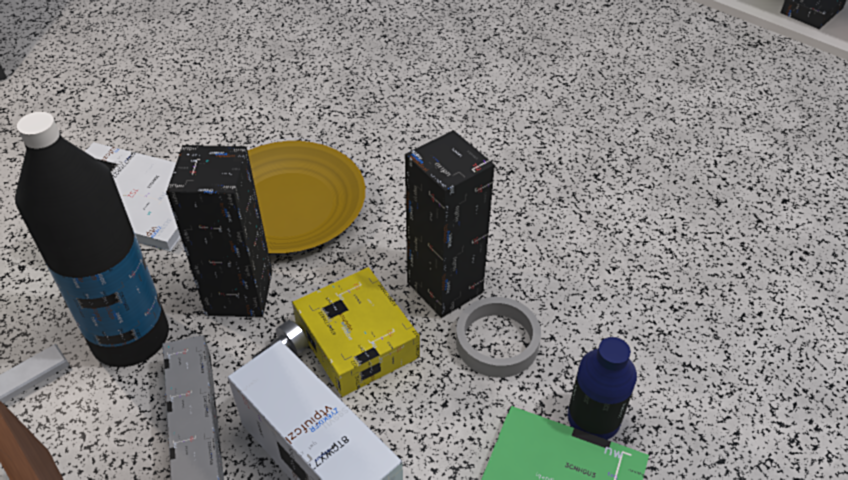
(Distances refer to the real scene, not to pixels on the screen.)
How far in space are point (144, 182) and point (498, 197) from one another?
0.465 m

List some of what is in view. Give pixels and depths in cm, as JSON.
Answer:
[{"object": "box", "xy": [356, 331], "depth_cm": 89.1}]

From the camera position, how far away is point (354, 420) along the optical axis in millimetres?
763

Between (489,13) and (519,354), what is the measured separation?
70.2cm

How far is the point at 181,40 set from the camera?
1328 millimetres

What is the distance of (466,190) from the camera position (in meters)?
0.826

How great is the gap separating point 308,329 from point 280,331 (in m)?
0.033

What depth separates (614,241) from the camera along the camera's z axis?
1039mm

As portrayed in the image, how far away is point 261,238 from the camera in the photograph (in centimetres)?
93.6

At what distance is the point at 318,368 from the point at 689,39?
83.3 cm

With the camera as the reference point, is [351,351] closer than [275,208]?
Yes

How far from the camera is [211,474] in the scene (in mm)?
783

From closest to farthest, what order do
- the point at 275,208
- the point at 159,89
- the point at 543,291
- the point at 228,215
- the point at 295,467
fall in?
1. the point at 295,467
2. the point at 228,215
3. the point at 543,291
4. the point at 275,208
5. the point at 159,89

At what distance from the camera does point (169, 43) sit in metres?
1.323

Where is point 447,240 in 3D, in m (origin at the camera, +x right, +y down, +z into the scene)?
(0.024, 0.001, 0.861)

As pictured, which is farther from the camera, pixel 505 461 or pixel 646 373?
pixel 646 373

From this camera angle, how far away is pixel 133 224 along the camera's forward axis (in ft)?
3.381

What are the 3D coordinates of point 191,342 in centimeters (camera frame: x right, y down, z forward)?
(-24.9, 11.0, 88.5)
